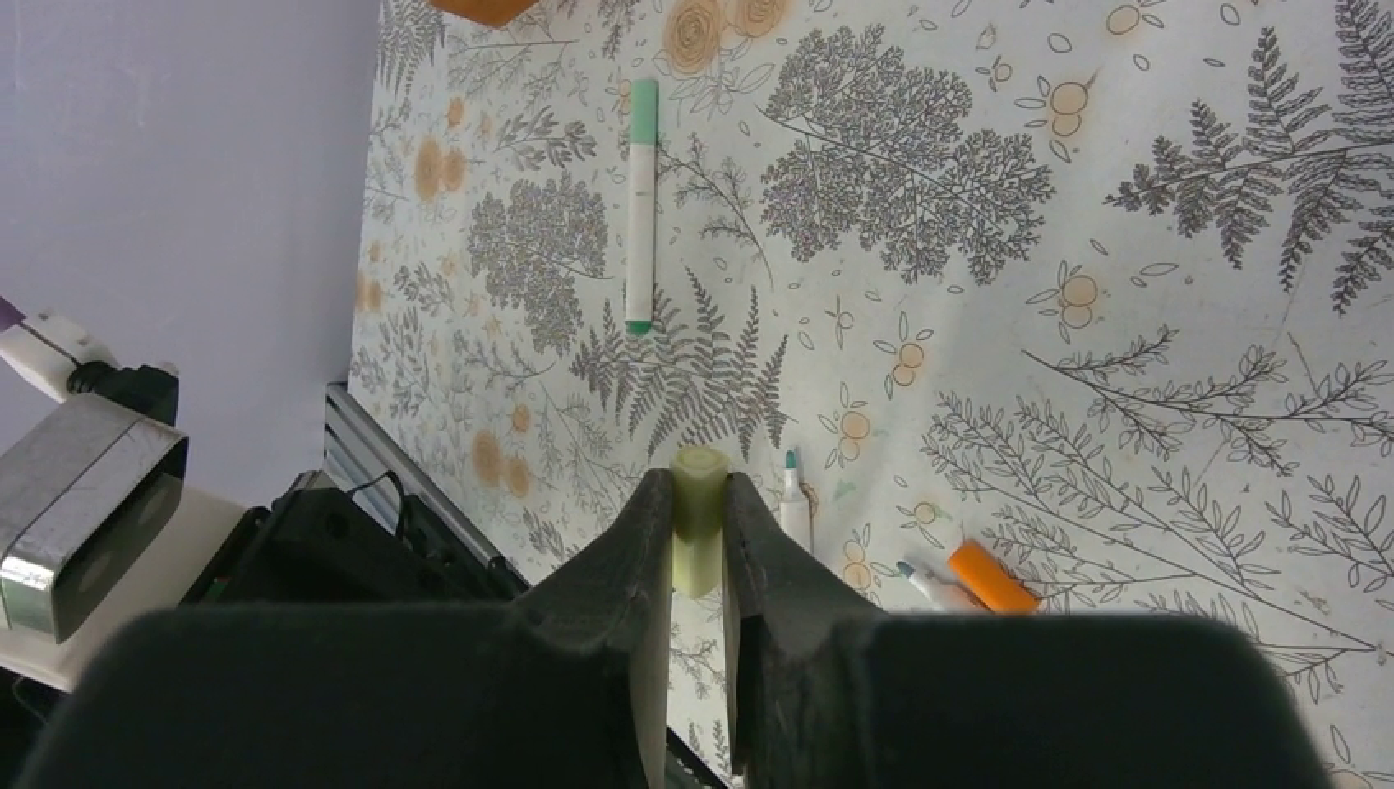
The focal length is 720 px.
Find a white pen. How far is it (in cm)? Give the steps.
Position in the image: (646, 86)
Endpoints: (639, 334), (644, 79)
Span in pixels = sqrt((644 - 639)^2 + (334 - 79)^2) = 255 px
Actual span ≈ 12.4 cm
Distance from the camera = focal length * actual span / span in pixels = 720 * 12.4 / 255 = 35.0 cm
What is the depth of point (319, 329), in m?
0.679
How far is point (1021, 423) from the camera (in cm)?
23.7
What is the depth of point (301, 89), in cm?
58.9
